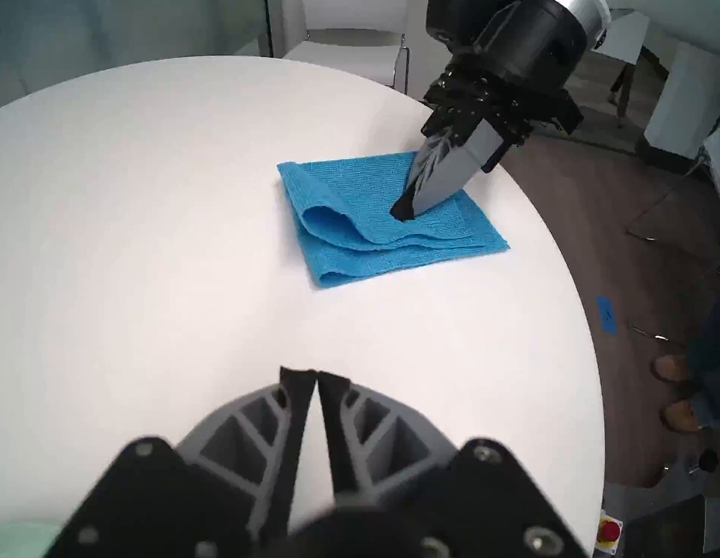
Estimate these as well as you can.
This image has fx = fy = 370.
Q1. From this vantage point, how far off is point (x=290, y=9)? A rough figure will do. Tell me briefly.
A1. Depth: 159 centimetres.

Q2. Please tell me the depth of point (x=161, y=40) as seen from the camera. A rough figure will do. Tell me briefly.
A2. 99 centimetres or so.

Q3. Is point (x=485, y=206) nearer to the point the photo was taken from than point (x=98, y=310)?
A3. No

